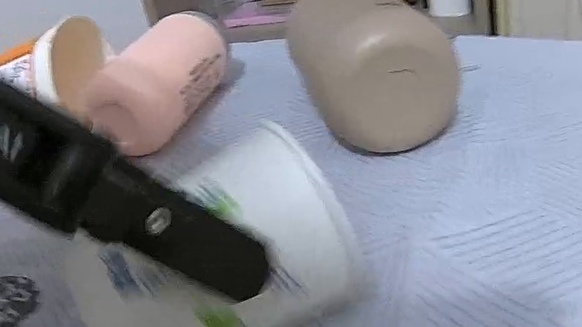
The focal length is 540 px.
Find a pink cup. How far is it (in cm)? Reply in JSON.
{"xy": [144, 92], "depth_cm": 29.5}
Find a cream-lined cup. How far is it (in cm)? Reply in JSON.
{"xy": [156, 325], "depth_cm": 14.6}
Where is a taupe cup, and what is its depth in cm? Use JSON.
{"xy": [379, 69], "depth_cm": 23.9}
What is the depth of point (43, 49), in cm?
33.0
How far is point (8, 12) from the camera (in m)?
1.24
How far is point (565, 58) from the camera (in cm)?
33.6
